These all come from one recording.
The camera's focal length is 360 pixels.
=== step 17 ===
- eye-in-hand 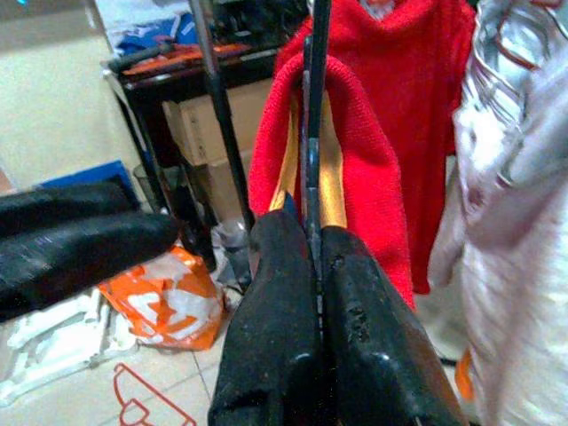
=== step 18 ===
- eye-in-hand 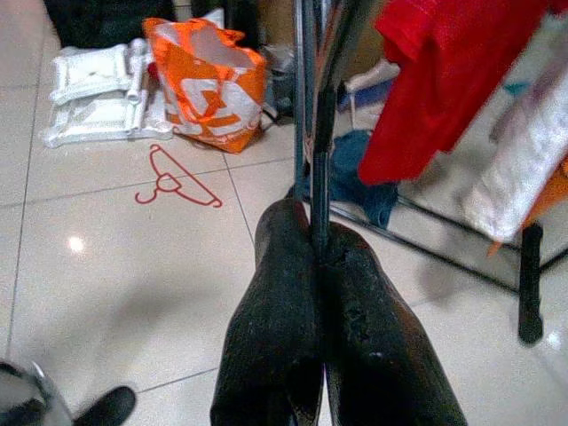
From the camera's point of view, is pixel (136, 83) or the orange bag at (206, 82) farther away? Pixel (136, 83).
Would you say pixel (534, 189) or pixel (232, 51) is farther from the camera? Pixel (232, 51).
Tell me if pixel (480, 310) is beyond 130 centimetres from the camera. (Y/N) N.
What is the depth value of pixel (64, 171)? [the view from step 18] Approx. 104 centimetres.
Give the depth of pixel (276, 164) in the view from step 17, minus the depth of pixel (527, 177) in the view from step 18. -37 centimetres.
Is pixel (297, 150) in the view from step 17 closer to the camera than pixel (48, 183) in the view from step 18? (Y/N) Y.
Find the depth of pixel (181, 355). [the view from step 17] Approx. 102 centimetres.
